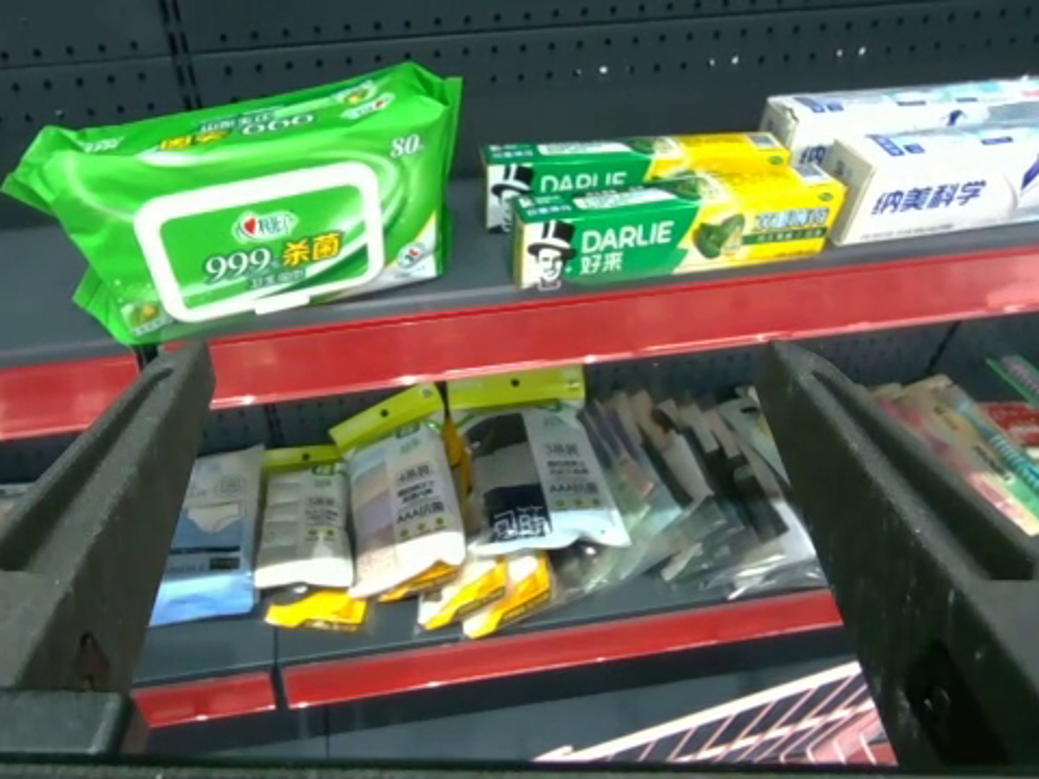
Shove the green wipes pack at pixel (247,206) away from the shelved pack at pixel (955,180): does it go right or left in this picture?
left
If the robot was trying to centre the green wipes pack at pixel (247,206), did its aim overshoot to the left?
no
